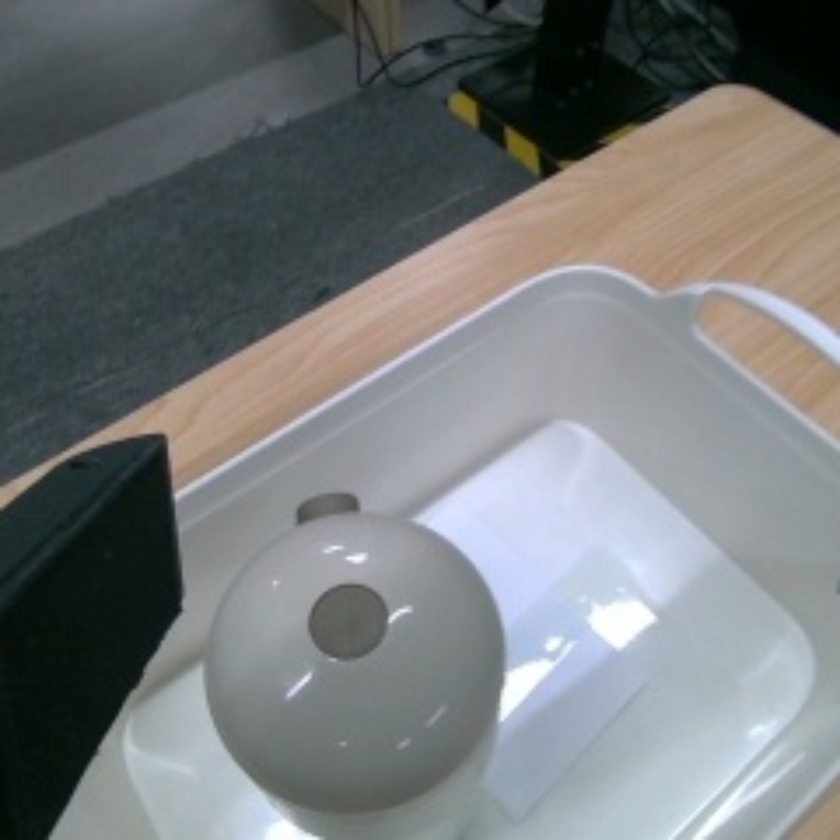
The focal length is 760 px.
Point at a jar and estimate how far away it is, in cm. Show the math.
Location: (358, 673)
Endpoints: (249, 775), (460, 551)
Size in pixels = sqrt((460 - 249)^2 + (775 - 551)^2) = 308 px
True size ≈ 5.7 cm
Distance = focal length * true size / size in pixels = 760 * 5.7 / 308 = 14.1 cm
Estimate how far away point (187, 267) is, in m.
1.279
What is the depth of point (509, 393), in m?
0.325
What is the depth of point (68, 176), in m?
1.414
